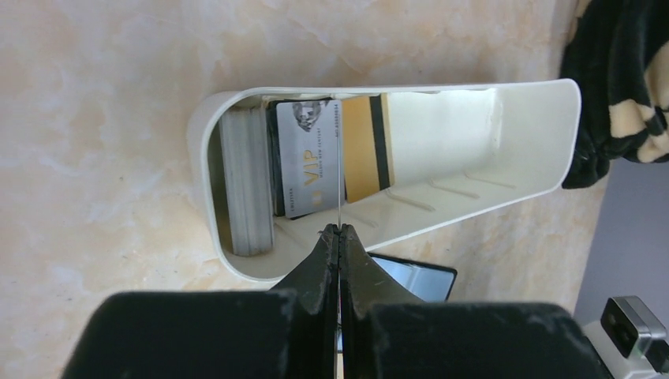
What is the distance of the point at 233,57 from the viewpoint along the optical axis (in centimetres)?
22.5

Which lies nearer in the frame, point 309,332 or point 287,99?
point 309,332

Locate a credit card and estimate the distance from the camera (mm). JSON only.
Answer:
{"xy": [334, 158], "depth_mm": 272}

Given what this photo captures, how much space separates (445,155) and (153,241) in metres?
0.271

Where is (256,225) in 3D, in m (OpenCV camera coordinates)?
(-0.049, 0.021, 0.199)

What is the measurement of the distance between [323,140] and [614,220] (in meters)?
0.610

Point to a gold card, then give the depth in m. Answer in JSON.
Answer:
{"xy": [367, 146], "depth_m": 0.289}

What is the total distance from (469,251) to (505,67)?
214mm

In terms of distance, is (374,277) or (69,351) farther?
(69,351)

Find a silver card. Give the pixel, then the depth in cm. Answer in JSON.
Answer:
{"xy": [312, 158], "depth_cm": 26.1}

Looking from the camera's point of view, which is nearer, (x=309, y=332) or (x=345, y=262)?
(x=309, y=332)

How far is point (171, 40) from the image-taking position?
0.671ft

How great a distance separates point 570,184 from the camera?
1.533ft

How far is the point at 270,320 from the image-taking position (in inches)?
1.29

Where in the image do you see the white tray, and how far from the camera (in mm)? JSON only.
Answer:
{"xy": [505, 170], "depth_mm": 378}

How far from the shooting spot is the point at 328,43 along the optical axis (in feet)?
0.842

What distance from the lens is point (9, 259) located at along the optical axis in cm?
18.8

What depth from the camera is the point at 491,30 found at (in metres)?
0.345

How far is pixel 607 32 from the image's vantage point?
37.4 centimetres

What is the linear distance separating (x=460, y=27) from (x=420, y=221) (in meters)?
0.198

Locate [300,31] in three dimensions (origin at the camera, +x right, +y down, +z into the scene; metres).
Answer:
(-0.029, -0.113, 0.244)
